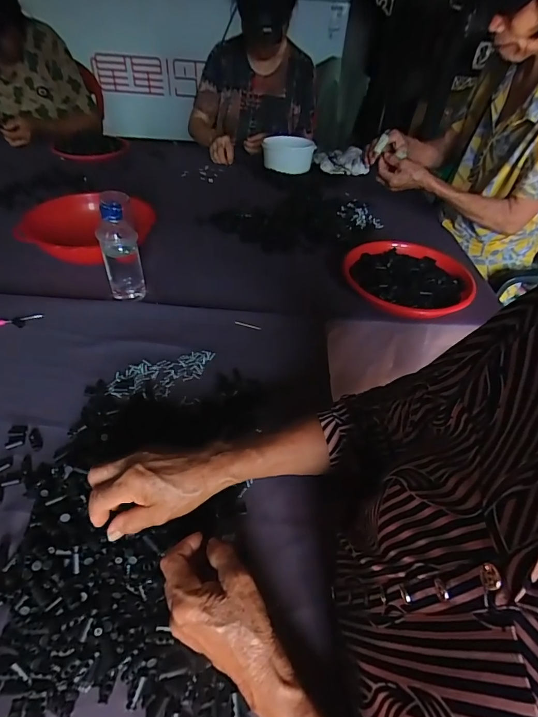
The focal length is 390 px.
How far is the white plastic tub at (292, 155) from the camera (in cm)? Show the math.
Opposite edges: (262, 149), (315, 149)
True size ≈ 16.1 cm
Size in pixels = 315 − 262 = 53 px
Depth = focal length × true size ÷ size in pixels = 390 × 16.1 ÷ 53 = 118.5 cm
